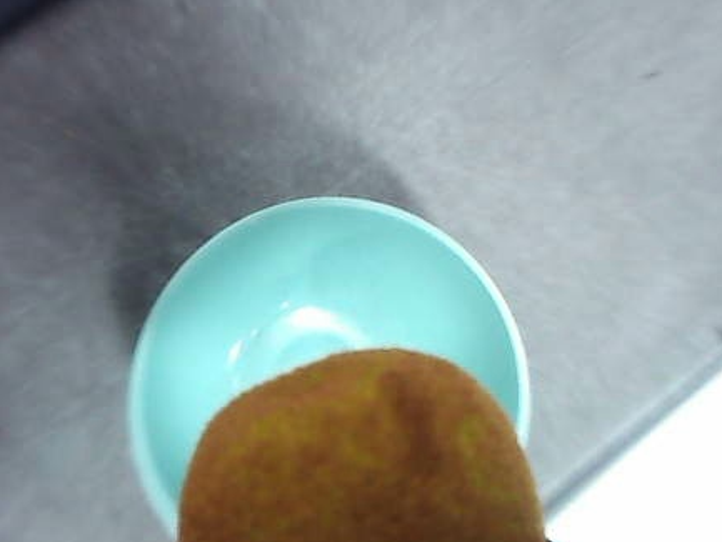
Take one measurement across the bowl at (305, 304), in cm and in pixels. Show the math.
Real size ≈ 11.7 cm
Edge pixels: (128, 397), (500, 297)
Size in pixels = √((500 - 128)² + (397 - 297)²) = 385 px
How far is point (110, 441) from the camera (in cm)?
26.8
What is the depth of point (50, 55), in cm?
26.1
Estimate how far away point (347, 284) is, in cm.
26.5
